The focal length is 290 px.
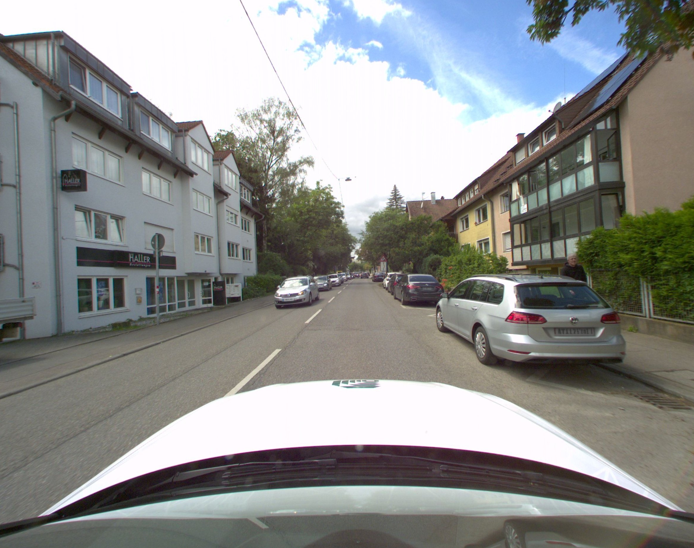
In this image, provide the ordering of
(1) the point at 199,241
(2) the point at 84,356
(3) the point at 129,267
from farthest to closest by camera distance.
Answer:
(1) the point at 199,241 → (3) the point at 129,267 → (2) the point at 84,356

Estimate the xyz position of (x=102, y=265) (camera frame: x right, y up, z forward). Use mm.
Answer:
(-9666, 342, 11466)

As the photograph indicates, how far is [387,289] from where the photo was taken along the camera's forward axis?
2154cm

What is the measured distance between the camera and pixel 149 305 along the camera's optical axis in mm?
14234

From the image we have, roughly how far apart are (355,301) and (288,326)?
6620mm

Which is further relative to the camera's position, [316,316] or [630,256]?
[316,316]

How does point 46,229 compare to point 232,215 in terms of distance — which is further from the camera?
point 232,215

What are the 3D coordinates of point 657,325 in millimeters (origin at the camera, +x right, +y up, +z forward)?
(6085, -996, 5525)

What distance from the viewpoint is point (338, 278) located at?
112 ft

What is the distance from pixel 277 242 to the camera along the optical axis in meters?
32.6

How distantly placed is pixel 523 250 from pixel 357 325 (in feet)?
43.4

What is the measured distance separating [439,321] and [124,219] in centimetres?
1382

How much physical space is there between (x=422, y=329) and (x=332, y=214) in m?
32.4

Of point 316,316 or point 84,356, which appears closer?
point 84,356

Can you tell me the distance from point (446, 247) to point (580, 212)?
1349 cm

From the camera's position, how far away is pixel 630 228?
5865mm

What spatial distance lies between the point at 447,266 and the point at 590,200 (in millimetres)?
9400

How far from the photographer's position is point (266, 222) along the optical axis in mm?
35990

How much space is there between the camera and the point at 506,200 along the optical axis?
2030cm

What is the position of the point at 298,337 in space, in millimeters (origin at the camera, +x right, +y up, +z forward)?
(-1172, -1496, 6923)

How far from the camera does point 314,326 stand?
324 inches

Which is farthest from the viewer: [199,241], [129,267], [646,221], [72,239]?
[199,241]

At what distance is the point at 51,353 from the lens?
6725 millimetres
